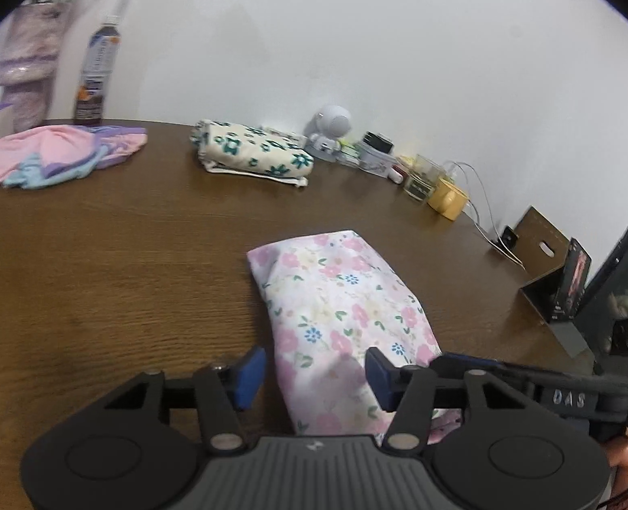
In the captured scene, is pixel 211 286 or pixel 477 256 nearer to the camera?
pixel 211 286

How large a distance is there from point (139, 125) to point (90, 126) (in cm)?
10.3

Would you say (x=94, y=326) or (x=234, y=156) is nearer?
(x=94, y=326)

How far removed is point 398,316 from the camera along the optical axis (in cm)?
21.5

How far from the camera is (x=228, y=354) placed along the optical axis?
184mm

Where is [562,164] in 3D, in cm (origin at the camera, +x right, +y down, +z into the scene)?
(129.7, -51.8, 112.5)

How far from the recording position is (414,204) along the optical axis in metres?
0.70

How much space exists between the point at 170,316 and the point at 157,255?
0.07m

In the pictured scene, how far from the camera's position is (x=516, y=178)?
1.20 m

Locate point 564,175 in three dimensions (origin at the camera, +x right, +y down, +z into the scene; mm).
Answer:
(1245, -436, 1077)

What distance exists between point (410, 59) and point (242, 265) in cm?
74.8

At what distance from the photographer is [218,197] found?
0.35 m

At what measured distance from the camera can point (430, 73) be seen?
27.80 inches

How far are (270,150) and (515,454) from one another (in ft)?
1.45

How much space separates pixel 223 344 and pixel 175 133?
1.507 ft

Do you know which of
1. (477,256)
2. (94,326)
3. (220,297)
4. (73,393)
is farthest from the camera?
(477,256)

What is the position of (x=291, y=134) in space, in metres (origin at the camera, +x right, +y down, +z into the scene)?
(-0.052, -0.286, 0.666)

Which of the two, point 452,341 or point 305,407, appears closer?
point 305,407

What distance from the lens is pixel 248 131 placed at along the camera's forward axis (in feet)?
1.44

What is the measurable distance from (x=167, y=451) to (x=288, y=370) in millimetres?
119

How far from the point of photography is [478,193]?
1141 mm

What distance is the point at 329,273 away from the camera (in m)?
0.22

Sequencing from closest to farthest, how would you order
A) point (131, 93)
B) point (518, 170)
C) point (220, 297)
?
point (220, 297), point (131, 93), point (518, 170)
